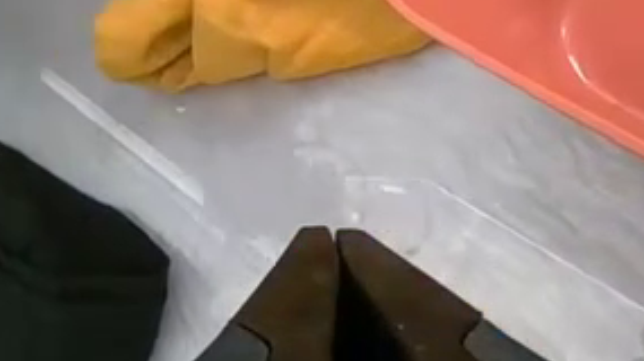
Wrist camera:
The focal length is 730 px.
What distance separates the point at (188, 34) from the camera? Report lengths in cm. 33.8 cm
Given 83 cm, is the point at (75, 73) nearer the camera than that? yes
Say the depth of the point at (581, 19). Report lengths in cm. 26.8 cm
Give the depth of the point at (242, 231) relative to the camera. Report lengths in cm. 32.8 cm
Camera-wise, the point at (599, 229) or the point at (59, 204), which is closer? the point at (599, 229)
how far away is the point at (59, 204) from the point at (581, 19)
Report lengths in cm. 25.8 cm
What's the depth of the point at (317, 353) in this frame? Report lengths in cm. 6.9 cm
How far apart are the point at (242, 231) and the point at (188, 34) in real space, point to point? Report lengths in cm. 9.5 cm
